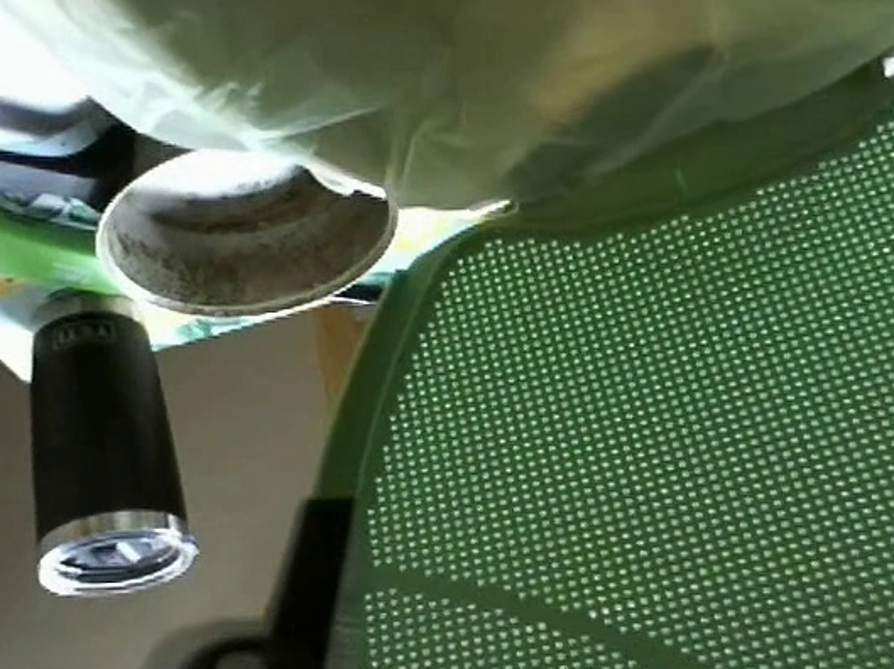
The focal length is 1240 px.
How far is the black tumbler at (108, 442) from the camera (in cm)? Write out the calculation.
Real size ≈ 7.9 cm
Edge pixels: (32, 448), (170, 439)
Apparent size = sqrt((170 - 32)^2 + (448 - 439)^2) = 138 px
Depth = focal length * real size / apparent size = 1240 * 7.9 / 138 = 71.0 cm
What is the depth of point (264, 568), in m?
1.480
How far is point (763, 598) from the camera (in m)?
0.287
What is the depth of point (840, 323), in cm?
32.0
